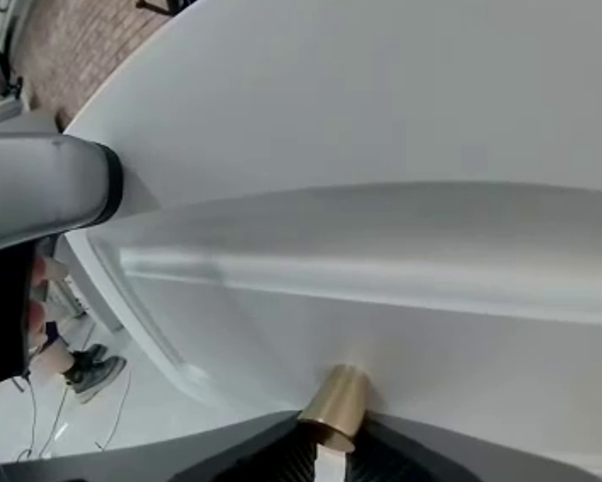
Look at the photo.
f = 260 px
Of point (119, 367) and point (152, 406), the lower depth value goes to point (152, 406).
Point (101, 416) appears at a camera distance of 74.6 cm.
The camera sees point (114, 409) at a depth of 77.0 cm.
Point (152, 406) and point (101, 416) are 27.1 cm apart.
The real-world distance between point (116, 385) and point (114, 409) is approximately 13.8 cm.
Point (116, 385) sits 88.8 cm from the camera.
